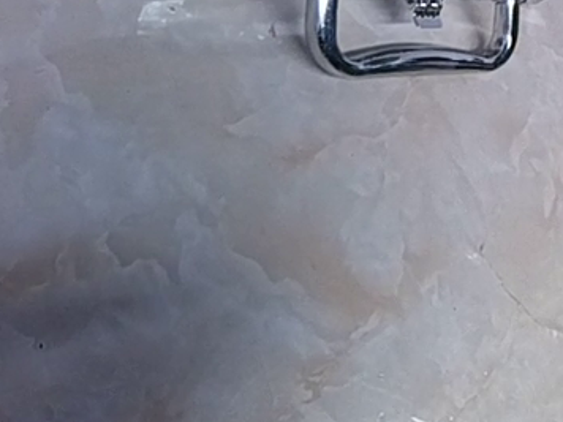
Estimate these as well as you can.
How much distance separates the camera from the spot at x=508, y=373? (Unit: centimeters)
Approximately 20 centimeters
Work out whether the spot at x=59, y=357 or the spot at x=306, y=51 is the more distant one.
The spot at x=306, y=51
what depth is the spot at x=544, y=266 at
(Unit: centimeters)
Approximately 22 centimeters
